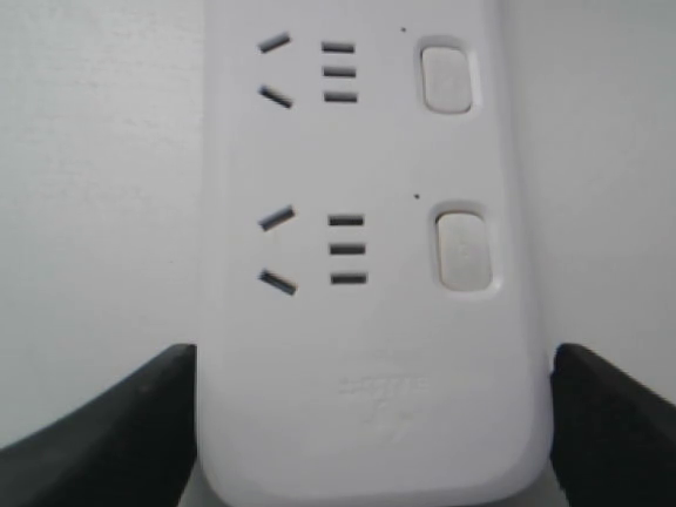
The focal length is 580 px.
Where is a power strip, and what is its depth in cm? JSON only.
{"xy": [373, 369], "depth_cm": 11.3}
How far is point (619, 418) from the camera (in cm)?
9.4
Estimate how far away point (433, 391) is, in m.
0.114
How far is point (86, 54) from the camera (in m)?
0.154
